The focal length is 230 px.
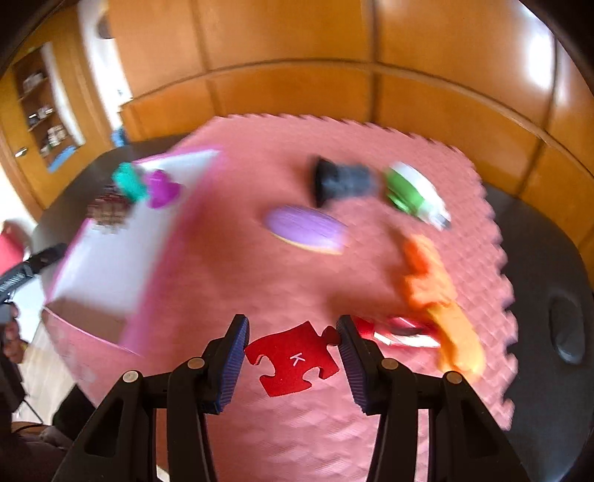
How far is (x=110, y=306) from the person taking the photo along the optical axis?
0.589 ft

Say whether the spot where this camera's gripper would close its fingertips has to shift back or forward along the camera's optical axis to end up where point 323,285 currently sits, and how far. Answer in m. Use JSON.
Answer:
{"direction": "forward", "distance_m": 0.059}

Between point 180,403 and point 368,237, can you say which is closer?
point 180,403

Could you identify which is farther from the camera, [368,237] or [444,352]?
[368,237]

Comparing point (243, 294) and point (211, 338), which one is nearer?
point (211, 338)

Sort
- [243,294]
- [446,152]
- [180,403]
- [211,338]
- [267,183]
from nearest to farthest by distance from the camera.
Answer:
[180,403] → [211,338] → [243,294] → [267,183] → [446,152]

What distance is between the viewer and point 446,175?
276 mm

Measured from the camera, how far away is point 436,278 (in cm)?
15.9

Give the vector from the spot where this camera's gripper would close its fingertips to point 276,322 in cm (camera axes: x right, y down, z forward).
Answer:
(-1.3, 1.2, 4.3)

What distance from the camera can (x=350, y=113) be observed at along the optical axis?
1.257 feet

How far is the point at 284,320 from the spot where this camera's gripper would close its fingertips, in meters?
0.045

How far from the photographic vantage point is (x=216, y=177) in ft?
0.969

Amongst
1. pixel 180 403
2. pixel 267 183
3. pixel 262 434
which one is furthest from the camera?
pixel 267 183

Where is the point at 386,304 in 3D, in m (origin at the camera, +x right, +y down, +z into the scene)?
(0.077, 0.037, 0.173)

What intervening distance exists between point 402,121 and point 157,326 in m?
0.504

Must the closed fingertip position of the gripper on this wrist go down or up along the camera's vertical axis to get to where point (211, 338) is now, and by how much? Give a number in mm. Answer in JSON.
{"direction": "down", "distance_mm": 26}

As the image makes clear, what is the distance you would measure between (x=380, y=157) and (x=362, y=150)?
0.031 metres

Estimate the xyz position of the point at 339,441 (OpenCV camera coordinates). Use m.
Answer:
(0.031, 0.121, 0.115)

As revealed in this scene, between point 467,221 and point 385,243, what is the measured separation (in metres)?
0.130

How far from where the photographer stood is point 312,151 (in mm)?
318

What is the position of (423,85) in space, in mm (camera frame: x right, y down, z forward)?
(237, -315, 272)

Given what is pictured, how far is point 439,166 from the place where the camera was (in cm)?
29.1

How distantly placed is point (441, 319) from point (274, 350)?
121 millimetres

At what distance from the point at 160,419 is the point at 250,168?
1.021 ft

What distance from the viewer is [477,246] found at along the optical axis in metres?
0.198

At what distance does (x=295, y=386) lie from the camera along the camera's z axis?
4.01 inches

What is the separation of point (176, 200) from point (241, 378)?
0.771 feet
